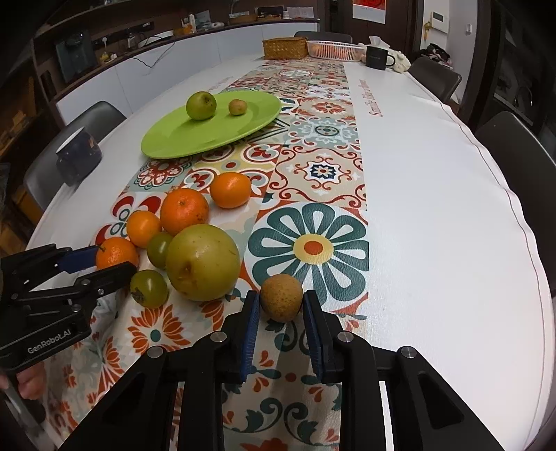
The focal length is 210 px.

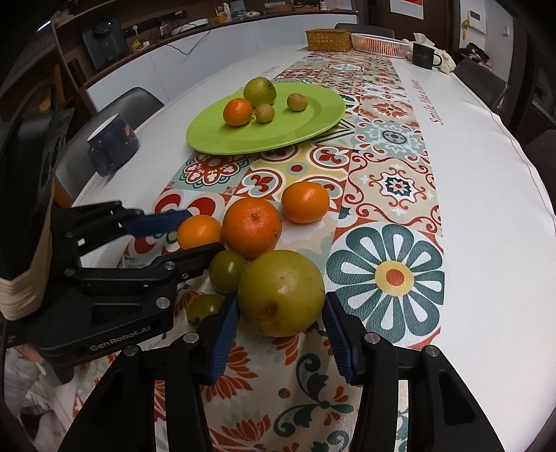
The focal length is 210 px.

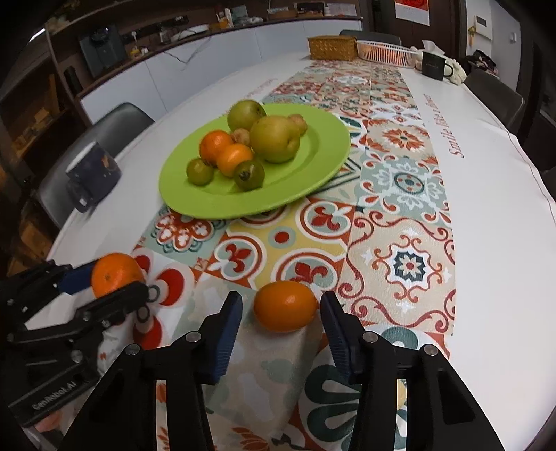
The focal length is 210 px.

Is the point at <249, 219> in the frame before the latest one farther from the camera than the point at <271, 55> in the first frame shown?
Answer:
no
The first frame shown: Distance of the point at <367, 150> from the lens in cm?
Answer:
22.6
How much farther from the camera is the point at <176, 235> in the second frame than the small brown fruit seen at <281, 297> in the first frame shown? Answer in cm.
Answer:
7.1
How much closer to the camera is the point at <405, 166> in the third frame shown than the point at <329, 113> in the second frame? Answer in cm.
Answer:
3.5
